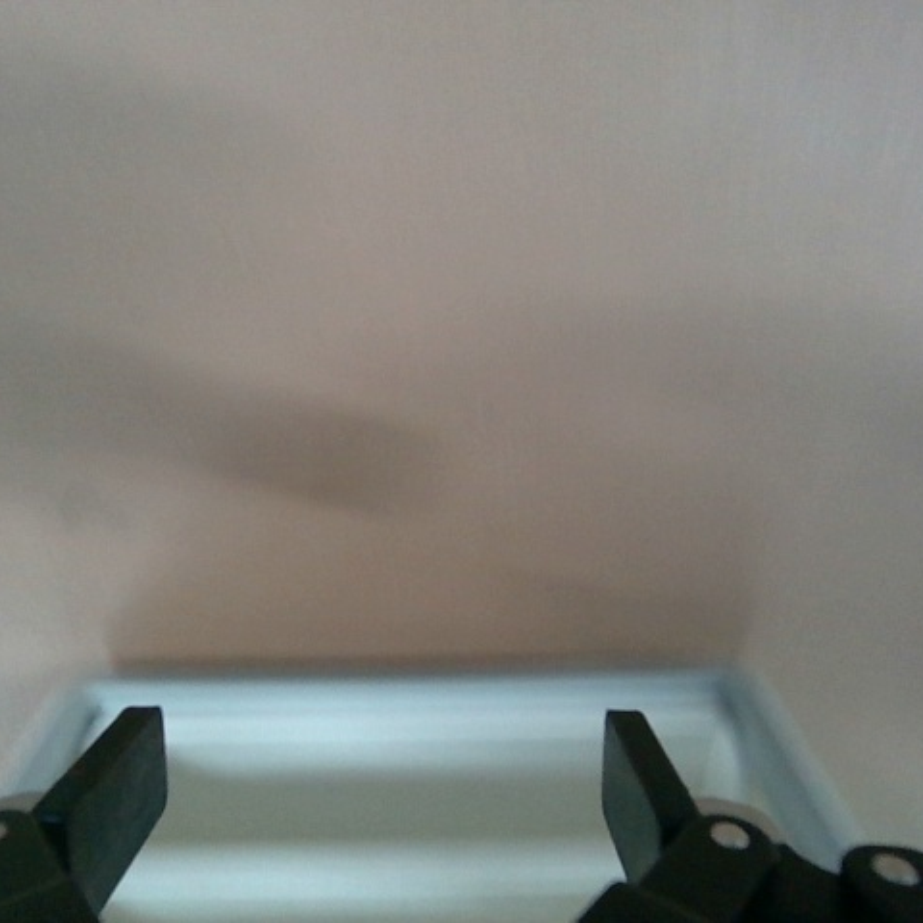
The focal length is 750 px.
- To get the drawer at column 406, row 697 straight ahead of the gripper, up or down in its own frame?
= down
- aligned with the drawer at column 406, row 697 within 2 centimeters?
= no
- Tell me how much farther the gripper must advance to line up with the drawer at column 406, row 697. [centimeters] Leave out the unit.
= 13.6
